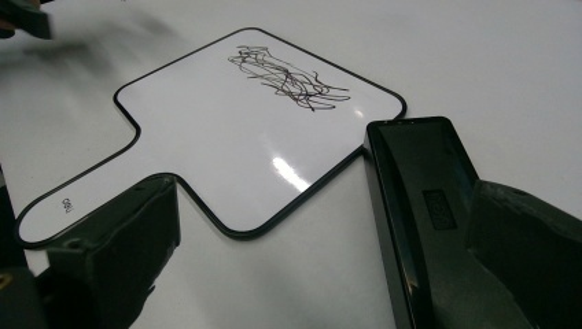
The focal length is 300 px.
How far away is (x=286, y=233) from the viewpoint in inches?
6.58

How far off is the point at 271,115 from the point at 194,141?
0.060 meters

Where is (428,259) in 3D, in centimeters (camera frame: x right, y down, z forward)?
(5.8, 4.0, 12.5)

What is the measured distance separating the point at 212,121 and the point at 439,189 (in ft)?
0.545

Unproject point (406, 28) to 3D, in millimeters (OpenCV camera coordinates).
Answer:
(117, -137, 298)

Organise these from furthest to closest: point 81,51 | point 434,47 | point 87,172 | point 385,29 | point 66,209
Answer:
point 81,51 → point 385,29 → point 434,47 → point 87,172 → point 66,209

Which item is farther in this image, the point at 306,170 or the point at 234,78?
the point at 234,78

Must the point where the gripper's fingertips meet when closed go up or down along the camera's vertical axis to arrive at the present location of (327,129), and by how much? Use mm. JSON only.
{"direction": "up", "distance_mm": 31}

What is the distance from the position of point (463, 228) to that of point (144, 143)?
0.213 metres

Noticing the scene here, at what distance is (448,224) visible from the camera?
0.133 meters

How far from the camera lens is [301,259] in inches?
6.19

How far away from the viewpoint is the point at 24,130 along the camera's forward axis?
0.843 ft

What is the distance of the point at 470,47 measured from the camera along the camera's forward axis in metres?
0.266

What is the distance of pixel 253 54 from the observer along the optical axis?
288 millimetres

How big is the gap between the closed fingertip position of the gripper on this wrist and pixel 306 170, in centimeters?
7.9

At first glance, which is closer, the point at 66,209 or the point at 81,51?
the point at 66,209

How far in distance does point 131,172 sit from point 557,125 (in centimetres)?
29.2

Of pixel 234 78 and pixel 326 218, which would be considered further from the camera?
pixel 234 78

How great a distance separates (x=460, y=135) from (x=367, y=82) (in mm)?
81

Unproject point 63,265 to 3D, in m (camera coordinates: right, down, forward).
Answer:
(-0.041, 0.018, 0.053)

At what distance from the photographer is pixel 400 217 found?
0.138 meters

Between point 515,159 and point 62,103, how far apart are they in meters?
0.370

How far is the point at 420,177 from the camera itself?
150 mm

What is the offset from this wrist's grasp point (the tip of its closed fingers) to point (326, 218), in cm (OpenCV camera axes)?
(1.1, 2.5, 5.8)

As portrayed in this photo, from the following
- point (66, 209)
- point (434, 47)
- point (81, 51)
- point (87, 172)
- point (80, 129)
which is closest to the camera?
point (66, 209)

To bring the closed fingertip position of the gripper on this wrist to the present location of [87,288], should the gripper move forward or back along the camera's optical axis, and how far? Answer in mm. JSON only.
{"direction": "back", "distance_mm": 58}

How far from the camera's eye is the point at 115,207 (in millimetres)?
68
